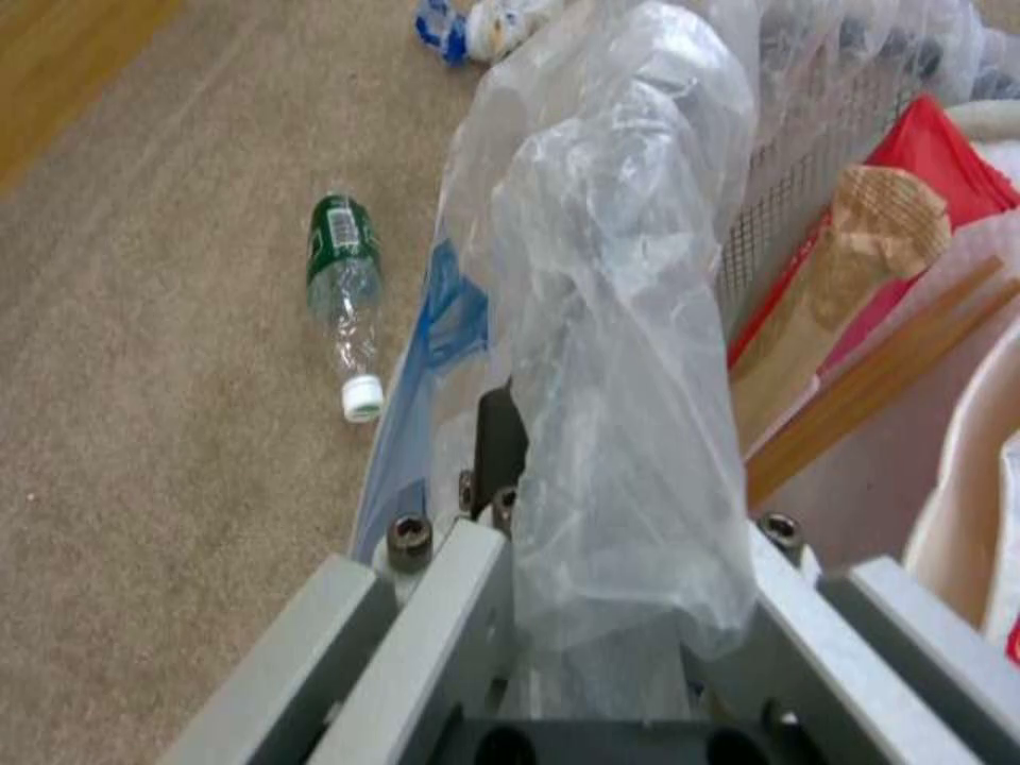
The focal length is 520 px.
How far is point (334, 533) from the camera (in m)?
0.367
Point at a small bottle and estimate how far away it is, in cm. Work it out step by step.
Pixel: (345, 279)
Edge pixels: (309, 309), (378, 308)
Size in pixels = sqrt((378 - 309)^2 + (309 - 308)^2) = 69 px
Actual size: about 5.3 cm
Distance from the camera = focal length * actual size / size in pixels = 520 * 5.3 / 69 = 39.9 cm
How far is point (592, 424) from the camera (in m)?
0.085
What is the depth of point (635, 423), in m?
0.085
